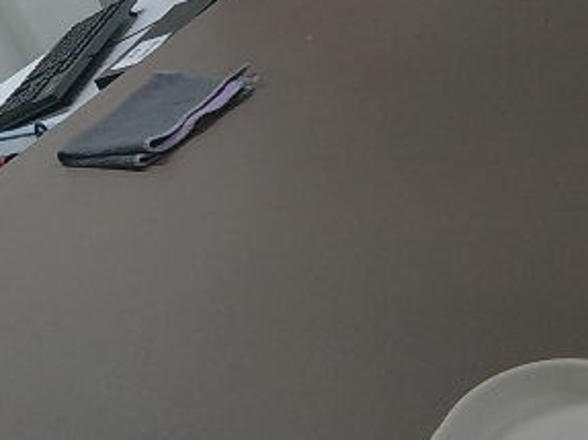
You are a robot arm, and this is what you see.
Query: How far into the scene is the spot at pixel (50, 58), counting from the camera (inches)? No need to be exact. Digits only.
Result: 59
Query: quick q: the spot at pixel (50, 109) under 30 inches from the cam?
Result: no
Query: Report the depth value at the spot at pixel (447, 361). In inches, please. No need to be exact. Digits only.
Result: 14
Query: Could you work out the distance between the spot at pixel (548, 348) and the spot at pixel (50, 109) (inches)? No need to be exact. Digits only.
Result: 41
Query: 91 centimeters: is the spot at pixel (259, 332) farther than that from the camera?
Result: no
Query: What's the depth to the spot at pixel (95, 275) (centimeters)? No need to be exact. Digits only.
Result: 54
